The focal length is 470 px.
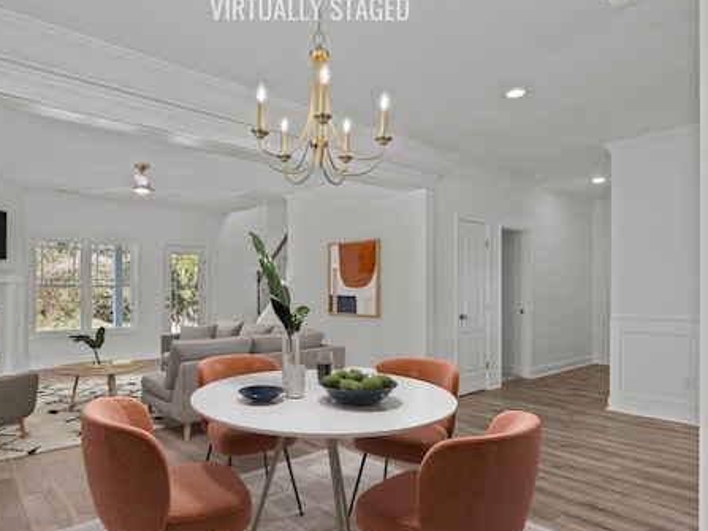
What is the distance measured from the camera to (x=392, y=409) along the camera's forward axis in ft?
5.84

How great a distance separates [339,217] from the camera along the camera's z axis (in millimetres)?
6175

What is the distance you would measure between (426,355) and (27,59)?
13.6 feet

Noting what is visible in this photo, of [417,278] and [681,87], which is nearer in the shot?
[681,87]

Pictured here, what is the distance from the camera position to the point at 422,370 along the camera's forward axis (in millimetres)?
2683

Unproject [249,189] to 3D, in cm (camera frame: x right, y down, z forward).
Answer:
(-152, -108, 667)

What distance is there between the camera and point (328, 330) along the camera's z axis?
6.18 m

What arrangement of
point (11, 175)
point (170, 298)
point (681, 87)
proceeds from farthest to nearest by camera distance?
point (170, 298)
point (11, 175)
point (681, 87)

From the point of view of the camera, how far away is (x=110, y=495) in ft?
4.57

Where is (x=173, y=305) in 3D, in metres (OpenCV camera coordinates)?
(-3.27, 0.72, 8.13)

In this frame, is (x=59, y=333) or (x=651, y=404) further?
(x=59, y=333)

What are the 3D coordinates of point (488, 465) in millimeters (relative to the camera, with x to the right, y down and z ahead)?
(381, 576, 1367)

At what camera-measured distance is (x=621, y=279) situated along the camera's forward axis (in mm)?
5027

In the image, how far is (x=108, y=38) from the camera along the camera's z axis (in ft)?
8.76

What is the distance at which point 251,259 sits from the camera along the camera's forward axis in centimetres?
864

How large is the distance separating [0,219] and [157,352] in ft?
10.6

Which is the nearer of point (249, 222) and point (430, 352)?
point (430, 352)

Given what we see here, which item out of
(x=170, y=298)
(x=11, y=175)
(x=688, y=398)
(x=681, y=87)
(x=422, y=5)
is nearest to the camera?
(x=422, y=5)

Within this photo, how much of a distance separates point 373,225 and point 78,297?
193 inches

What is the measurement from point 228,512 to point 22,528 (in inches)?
59.4

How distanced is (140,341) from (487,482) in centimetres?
749

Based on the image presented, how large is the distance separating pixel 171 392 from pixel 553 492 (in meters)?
2.82

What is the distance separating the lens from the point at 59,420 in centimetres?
401
